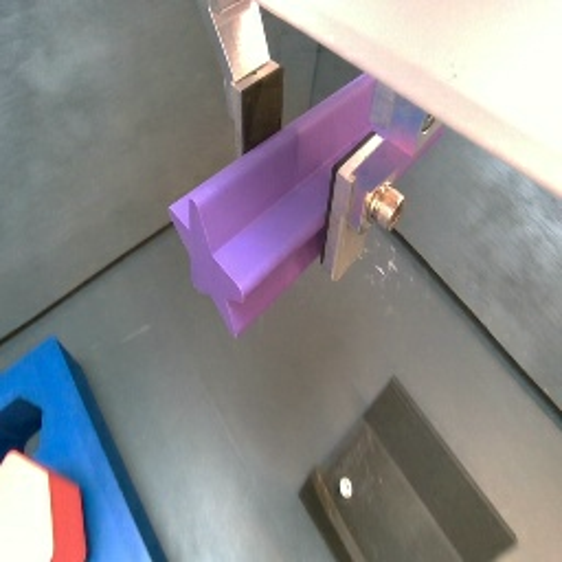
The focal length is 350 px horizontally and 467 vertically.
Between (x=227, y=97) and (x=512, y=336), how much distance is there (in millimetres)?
331

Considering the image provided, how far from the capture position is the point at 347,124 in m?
0.148

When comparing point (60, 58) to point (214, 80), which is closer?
point (60, 58)

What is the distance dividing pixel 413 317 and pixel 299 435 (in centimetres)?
15.4

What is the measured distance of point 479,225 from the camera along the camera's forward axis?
348 mm

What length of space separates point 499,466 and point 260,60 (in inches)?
12.69

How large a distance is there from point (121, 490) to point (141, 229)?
0.673 ft

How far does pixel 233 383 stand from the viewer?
1.057 ft

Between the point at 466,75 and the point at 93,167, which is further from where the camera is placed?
the point at 93,167

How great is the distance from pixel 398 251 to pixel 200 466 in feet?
0.885

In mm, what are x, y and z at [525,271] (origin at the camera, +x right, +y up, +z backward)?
(242, 9, -328)

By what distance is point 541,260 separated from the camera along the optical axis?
32.2 cm

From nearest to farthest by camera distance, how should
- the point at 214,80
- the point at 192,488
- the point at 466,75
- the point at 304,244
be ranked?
1. the point at 466,75
2. the point at 304,244
3. the point at 192,488
4. the point at 214,80

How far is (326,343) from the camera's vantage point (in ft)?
1.124

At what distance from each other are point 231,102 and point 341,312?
0.807ft

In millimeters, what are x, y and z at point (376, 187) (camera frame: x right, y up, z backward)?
(33, 23, -111)

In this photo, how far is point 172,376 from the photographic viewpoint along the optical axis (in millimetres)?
322

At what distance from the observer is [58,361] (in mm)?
272

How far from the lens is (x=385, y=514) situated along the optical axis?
0.903ft

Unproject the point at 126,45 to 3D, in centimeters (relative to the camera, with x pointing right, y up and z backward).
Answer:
(-14.8, 17.9, -34.0)

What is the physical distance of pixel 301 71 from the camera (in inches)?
17.32

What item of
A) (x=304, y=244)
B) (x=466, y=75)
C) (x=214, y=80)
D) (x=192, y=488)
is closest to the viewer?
(x=466, y=75)

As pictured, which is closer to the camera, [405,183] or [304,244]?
[304,244]
